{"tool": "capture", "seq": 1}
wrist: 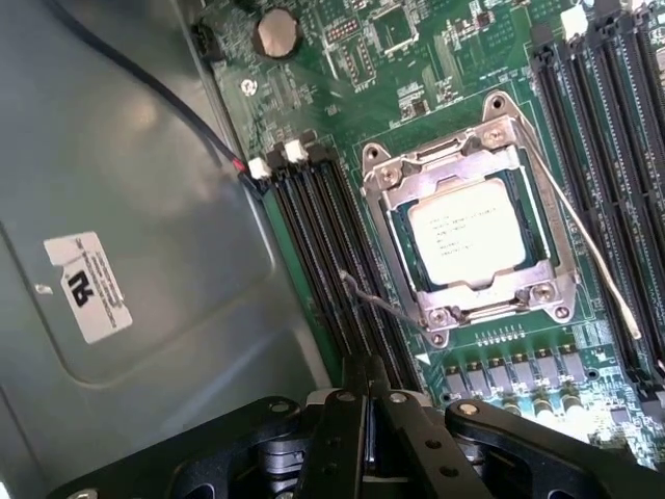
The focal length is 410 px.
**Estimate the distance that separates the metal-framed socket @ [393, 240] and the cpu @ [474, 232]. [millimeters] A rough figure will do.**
37

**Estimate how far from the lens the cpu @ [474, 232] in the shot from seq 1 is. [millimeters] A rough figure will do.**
176

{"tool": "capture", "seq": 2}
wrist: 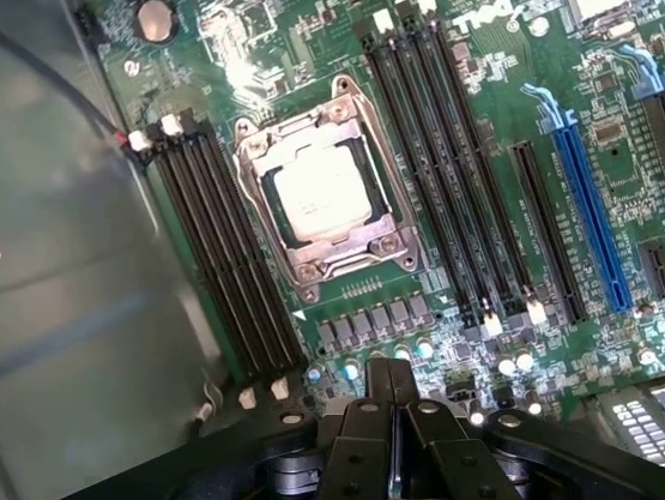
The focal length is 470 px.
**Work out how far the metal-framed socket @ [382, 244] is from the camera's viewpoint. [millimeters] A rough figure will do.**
234

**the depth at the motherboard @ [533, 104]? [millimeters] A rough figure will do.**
213

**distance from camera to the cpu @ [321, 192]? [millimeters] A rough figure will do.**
235

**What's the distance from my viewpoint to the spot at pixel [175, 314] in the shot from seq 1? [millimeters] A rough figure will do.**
142

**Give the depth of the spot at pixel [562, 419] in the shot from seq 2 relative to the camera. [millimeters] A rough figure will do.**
239

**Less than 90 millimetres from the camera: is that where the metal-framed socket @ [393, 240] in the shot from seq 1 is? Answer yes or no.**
No.

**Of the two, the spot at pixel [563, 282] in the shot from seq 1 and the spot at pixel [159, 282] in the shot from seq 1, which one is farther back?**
spot at pixel [563, 282] in the shot from seq 1

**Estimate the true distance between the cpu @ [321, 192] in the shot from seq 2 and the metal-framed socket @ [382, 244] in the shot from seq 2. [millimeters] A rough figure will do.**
40

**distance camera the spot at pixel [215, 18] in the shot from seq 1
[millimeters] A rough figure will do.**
197

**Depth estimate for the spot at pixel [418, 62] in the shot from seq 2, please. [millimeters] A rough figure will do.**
215

